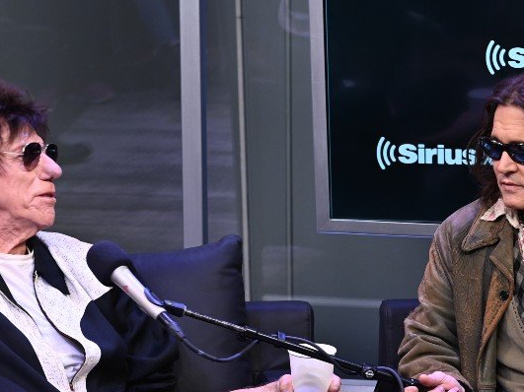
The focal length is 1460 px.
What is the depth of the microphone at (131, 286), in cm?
249.4
